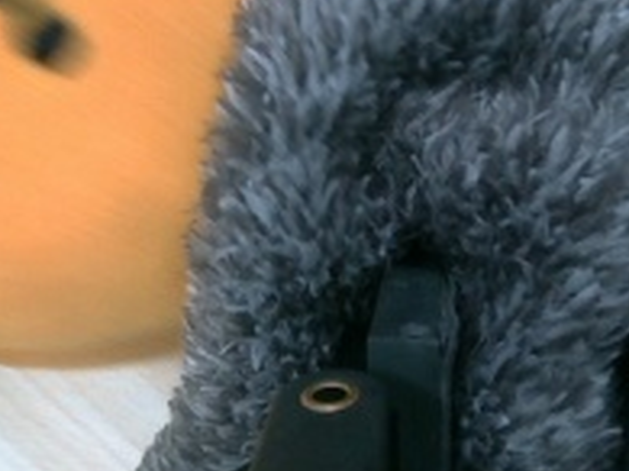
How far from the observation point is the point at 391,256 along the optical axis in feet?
0.290

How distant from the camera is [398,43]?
0.079 meters

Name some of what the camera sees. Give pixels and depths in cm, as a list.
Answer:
- grey cloth [488, 143]: 7.7 cm

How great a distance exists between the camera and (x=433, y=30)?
7.8 cm

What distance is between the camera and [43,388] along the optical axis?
16.5 cm

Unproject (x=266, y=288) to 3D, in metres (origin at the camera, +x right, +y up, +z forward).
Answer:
(-0.005, -0.006, 0.088)

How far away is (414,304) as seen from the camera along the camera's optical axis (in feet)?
0.260

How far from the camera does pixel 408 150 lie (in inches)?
3.23

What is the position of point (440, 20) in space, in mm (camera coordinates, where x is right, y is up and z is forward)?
(14, 24, 77)

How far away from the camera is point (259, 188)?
86 mm

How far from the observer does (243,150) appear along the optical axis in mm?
86

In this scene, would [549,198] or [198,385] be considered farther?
[198,385]

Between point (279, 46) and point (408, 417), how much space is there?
0.144 feet

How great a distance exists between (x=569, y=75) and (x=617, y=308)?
2.7cm

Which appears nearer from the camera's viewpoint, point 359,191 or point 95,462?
point 359,191

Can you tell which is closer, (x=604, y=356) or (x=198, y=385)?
(x=604, y=356)
